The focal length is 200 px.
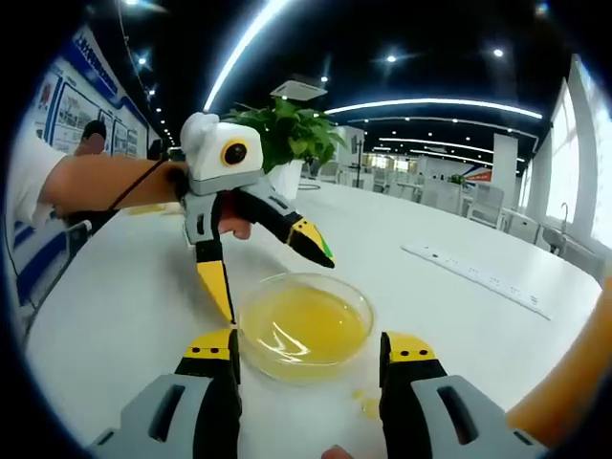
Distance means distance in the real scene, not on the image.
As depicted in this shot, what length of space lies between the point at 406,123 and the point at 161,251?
19.867ft

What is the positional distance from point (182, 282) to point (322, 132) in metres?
0.46

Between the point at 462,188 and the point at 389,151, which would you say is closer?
the point at 462,188

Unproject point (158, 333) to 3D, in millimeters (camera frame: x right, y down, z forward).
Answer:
(-125, 77, 112)

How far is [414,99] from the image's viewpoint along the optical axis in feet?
9.81

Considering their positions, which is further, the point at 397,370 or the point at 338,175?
the point at 338,175

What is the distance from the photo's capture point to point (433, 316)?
0.16 m

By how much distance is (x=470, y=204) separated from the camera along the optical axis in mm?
1974

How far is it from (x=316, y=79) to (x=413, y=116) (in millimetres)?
2567

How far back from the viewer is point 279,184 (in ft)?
1.88

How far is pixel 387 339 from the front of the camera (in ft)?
0.30

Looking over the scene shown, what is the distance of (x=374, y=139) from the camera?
5106mm

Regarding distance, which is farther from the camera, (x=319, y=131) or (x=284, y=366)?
(x=319, y=131)

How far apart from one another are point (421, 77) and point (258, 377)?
3.99 meters

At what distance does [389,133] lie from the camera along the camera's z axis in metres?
4.87

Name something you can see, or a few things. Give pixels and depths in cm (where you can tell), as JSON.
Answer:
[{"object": "white table", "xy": [124, 306]}, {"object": "white power strip", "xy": [478, 273], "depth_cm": 24.4}, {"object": "clear Petri dish", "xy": [304, 325]}, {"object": "potted plant", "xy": [287, 134], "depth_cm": 47.0}]

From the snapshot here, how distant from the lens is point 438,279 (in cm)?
22.9

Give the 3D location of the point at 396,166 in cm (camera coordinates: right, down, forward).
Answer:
(211.2, -183.6, 479.6)
